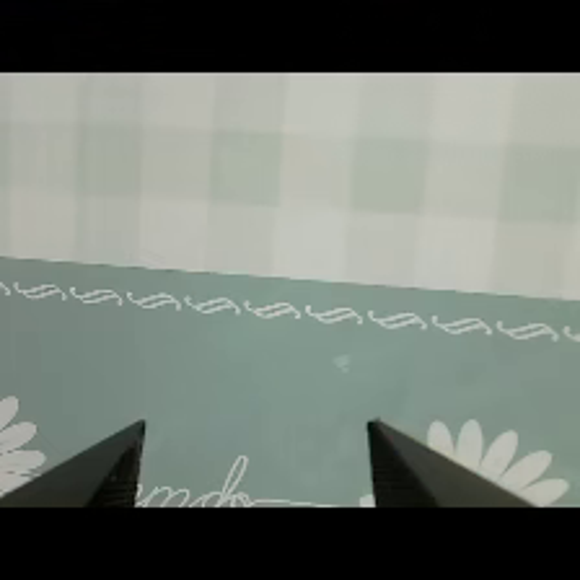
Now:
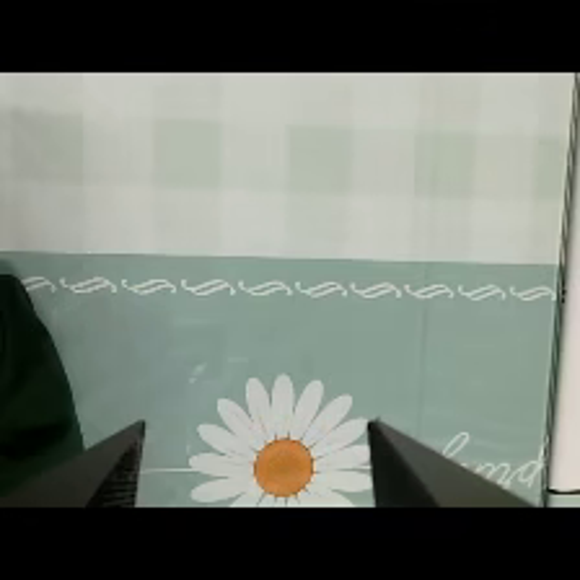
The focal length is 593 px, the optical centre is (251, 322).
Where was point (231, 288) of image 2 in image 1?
[423, 323]
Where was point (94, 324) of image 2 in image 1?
[274, 350]
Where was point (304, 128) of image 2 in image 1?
[526, 147]
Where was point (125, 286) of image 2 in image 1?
[309, 312]
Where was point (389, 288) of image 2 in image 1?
out of view
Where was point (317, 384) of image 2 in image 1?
[511, 435]
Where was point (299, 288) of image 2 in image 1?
[500, 328]
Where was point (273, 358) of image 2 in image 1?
[462, 403]
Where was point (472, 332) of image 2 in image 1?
out of view
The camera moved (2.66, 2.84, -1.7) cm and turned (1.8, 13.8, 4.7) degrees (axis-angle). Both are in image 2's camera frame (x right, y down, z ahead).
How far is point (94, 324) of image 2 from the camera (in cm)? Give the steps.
Match in image 1: (274, 350)
Lens distortion: small
With the camera's turn undone = (274, 350) rotated by (-1.8, -13.8, -4.7) degrees = (133, 373)
Shift in y = 373 - 324 = 49 px
Pixels from centre = 373 - 322 = 51 px
Depth = (focal length × move down - pixels from centre × move ahead) / shift = (593 × 2.84 - 51 × (-1.7)) / 49 = (1684.12 - (-86.7)) / 49 = 1770.82 / 49 = 36.1 cm
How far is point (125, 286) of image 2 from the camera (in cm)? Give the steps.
Match in image 1: (309, 312)
Lens distortion: small
With the camera's turn undone = (309, 312) rotated by (-1.8, -13.8, -4.7) degrees = (165, 332)
Shift in y = 332 - 286 = 46 px
Pixels from centre = 332 - 322 = 10 px
Depth = (focal length × move down - pixels from centre × move ahead) / shift = (593 × 2.84 - 10 × (-1.7)) / 46 = (1684.12 - (-17)) / 46 = 1701.12 / 46 = 37.0 cm
